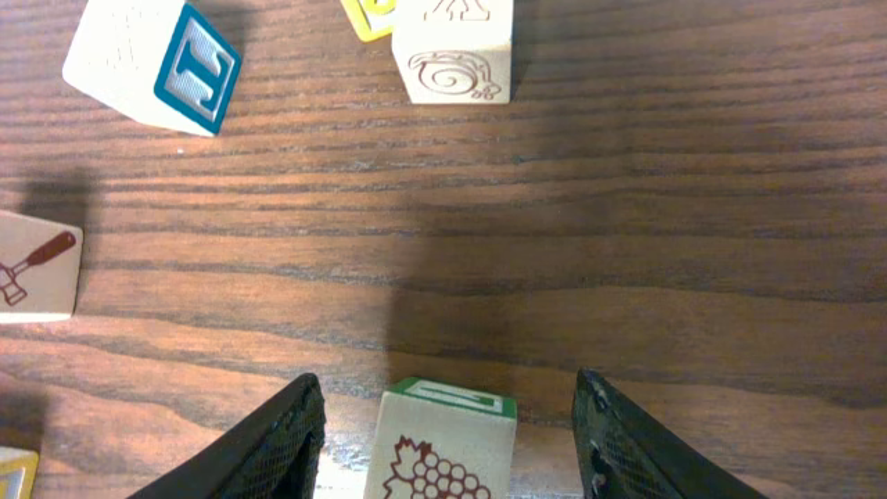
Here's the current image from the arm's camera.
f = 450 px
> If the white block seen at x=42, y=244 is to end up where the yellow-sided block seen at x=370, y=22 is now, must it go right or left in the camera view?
Right.
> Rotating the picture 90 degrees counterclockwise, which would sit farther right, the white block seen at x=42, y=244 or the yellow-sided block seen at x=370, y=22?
The white block.
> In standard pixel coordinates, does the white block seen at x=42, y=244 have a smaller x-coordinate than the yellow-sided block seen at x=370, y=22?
Yes.
